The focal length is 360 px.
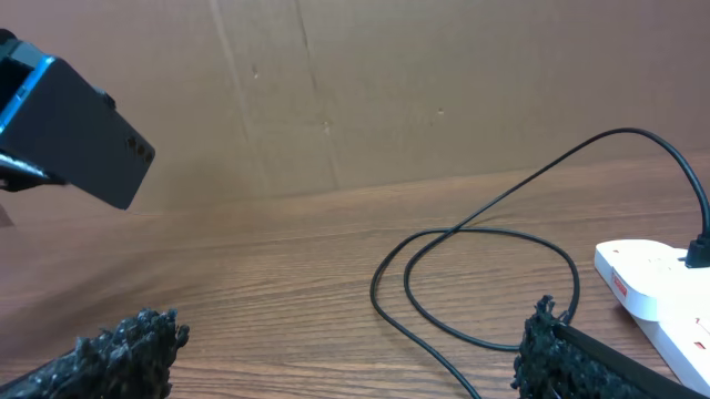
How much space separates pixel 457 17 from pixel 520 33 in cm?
9.4

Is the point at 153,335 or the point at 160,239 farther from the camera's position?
the point at 160,239

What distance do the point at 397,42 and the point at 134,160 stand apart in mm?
398

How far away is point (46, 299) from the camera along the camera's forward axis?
20.40 inches

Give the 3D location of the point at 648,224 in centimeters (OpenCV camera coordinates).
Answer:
(33.5, 3.0, 40.2)

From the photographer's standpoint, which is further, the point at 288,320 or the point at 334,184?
the point at 334,184

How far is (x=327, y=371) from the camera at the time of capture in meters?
0.311

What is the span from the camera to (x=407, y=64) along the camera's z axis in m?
0.560

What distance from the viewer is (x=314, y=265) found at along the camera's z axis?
460 millimetres

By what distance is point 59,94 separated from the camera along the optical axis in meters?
0.269

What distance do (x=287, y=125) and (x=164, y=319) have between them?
0.573 m

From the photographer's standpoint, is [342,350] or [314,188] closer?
[342,350]

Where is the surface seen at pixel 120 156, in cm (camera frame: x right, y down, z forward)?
(-22.3, -4.0, 34.4)

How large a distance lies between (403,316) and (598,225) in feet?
0.858

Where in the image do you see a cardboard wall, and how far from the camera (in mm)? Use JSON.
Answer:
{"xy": [387, 90], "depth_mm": 581}

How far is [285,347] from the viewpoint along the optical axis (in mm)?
345

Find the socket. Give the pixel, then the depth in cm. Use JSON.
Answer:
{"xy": [660, 294], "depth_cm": 25.3}

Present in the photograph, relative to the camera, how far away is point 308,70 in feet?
1.935

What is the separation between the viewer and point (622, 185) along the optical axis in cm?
48.4
